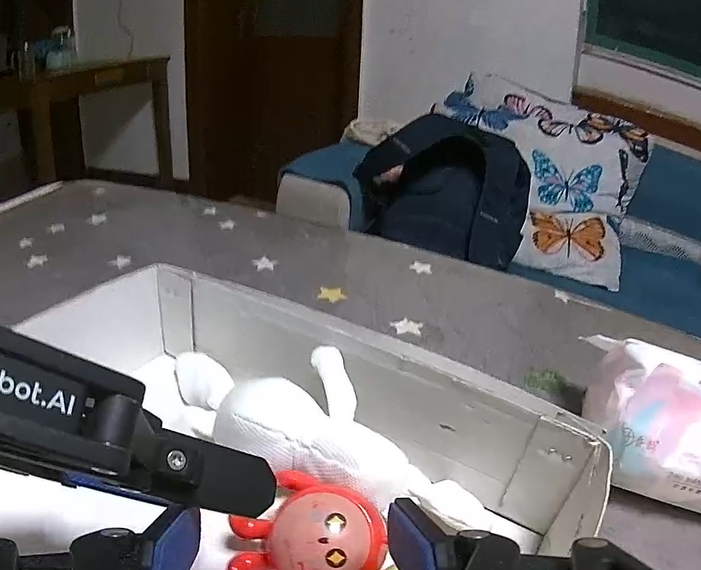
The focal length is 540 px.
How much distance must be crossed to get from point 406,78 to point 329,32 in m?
0.490

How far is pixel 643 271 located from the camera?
56.62 inches

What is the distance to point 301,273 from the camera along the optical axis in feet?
1.610

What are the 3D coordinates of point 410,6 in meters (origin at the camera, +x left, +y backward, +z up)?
(-0.241, -1.810, 1.040)

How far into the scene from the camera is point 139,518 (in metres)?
0.231

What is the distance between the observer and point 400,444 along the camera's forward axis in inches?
10.71

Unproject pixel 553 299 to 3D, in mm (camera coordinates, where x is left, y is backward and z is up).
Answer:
(-195, -495, -8)

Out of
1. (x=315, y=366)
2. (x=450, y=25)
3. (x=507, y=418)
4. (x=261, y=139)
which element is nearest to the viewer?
(x=507, y=418)

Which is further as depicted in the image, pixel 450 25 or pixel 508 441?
pixel 450 25

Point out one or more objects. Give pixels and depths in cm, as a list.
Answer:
- tissue pack [686,434]: 25.1 cm

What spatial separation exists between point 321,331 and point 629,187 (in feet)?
4.967

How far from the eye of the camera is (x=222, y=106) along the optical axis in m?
2.453

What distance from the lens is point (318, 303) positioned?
1.456 ft

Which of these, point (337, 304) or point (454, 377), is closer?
point (454, 377)

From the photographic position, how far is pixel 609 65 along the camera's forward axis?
1958 millimetres

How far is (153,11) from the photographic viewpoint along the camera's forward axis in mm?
2248

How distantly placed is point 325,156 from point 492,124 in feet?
1.710

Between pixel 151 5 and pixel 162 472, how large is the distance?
2.697m
